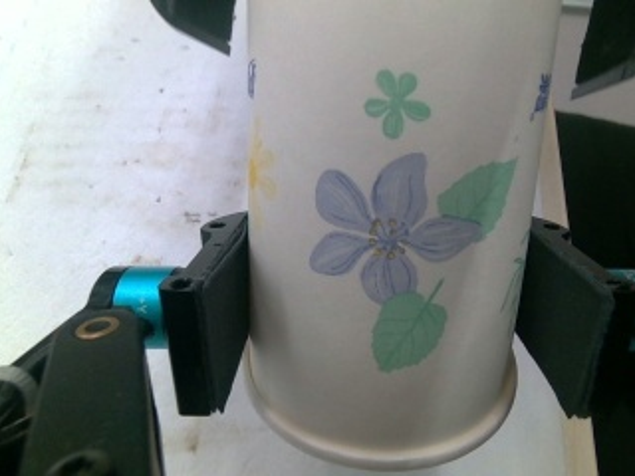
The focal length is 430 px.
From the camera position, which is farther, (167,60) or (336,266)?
(167,60)

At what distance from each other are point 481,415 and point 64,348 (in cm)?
7.7

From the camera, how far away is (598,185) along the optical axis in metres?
0.297

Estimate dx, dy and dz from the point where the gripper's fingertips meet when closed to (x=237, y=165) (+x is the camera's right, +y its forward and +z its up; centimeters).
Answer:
(-5.6, 10.5, 4.4)

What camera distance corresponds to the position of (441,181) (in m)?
0.069

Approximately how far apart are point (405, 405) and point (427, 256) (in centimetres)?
3.0

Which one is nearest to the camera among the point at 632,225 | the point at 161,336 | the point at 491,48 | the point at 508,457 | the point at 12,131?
the point at 491,48

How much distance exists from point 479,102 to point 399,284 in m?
0.033

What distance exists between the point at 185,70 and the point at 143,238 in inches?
4.04

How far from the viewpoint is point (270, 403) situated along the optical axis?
0.093 metres

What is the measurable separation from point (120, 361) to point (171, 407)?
128 mm

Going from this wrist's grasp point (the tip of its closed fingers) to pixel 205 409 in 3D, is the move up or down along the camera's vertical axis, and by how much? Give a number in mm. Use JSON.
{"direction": "down", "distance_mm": 25}

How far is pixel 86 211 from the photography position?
218 millimetres

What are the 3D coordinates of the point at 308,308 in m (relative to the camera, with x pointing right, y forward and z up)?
(-0.002, 0.080, -0.013)

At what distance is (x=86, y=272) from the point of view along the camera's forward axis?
205mm

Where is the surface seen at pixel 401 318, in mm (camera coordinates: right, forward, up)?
(15, 77, -14)

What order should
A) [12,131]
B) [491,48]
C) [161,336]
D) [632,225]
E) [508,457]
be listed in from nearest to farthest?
[491,48] < [161,336] < [508,457] < [12,131] < [632,225]

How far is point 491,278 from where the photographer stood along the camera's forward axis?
78mm

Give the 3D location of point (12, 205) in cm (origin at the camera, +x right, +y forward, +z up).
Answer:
(-15.3, 22.5, 1.7)

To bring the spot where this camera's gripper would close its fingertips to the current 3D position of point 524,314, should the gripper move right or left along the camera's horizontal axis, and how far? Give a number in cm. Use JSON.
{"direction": "right", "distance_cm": 3.1}

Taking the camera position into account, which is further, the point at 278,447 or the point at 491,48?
the point at 278,447

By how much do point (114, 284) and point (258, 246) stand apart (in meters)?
0.029

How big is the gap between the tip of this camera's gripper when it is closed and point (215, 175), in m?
0.130

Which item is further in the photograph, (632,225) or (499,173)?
(632,225)

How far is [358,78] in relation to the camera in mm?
65

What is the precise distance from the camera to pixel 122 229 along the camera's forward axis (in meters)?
0.212

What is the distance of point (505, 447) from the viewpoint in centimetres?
15.8
